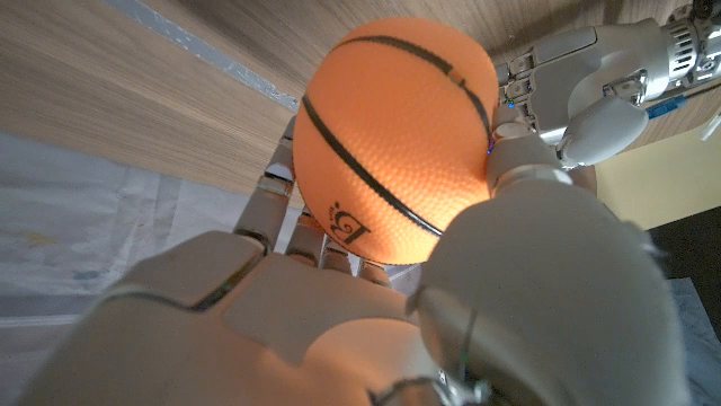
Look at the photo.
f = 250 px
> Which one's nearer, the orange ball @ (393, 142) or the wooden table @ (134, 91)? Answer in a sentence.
The nearer to the camera, of the orange ball @ (393, 142) and the wooden table @ (134, 91), is the orange ball.
